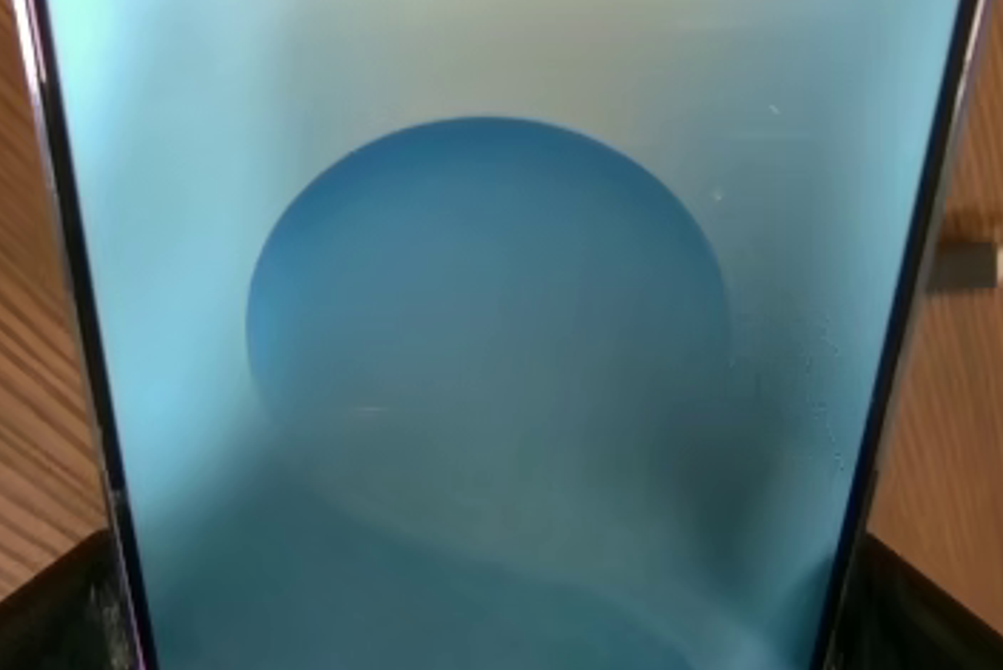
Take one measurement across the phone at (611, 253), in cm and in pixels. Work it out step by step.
True size ~ 6.9 cm
Endpoints: (66, 253), (924, 253)
Size in the image = 924 - 66 = 858 px
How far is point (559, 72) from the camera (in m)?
0.069
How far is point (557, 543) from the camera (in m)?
0.085
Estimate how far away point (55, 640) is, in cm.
7.5
